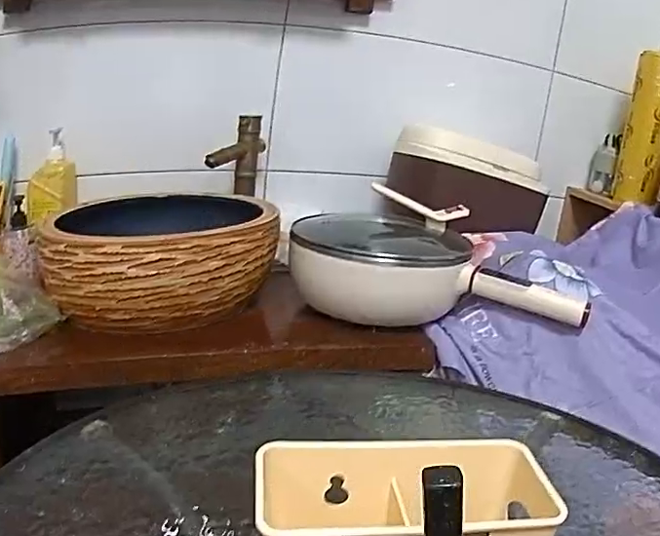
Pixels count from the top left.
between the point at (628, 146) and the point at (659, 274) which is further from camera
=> the point at (628, 146)
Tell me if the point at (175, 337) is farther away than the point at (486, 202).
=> nope
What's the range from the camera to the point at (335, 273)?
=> ~82.7 cm
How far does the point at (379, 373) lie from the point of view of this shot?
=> ~73.4 cm
